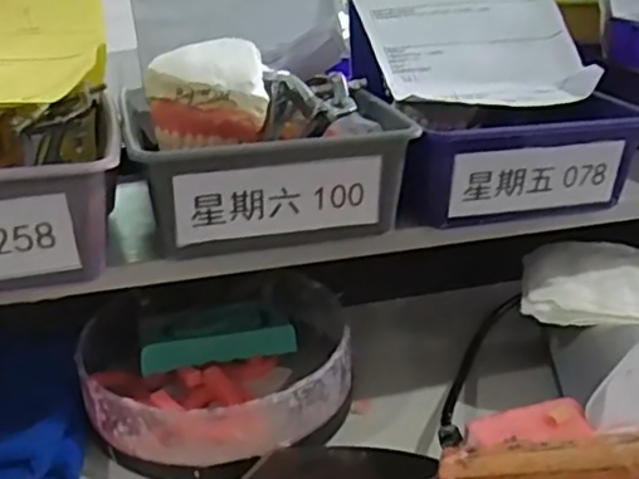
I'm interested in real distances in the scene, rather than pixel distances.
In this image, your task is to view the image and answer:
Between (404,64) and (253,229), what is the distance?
0.170 metres

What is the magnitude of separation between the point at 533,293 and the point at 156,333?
26.8 cm

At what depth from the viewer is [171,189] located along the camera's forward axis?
366mm

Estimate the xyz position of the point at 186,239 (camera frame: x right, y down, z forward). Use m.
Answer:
(-0.071, 0.000, 0.379)

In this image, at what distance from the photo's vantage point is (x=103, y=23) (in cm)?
48.3

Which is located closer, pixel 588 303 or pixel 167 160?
pixel 167 160

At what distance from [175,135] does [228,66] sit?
0.049 m

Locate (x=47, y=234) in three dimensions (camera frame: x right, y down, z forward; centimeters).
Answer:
(-13.4, -0.2, 34.5)

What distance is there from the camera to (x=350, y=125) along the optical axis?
1.397 ft

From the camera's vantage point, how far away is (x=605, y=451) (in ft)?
1.001

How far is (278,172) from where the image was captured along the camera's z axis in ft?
1.243

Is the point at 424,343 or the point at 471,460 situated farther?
the point at 424,343

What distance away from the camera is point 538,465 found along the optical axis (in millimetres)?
310

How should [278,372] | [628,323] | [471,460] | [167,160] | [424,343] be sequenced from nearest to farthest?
[471,460]
[167,160]
[628,323]
[278,372]
[424,343]

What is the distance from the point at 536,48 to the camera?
50.8 cm

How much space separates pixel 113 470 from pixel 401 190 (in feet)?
0.808

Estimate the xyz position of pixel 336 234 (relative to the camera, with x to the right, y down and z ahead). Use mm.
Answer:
(10, -3, 408)

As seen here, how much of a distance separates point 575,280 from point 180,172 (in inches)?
11.59

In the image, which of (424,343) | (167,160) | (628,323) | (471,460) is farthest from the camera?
(424,343)

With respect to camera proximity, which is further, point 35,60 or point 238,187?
point 35,60

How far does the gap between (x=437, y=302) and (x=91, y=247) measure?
0.371m

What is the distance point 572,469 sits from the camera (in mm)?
307

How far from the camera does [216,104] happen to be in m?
0.380
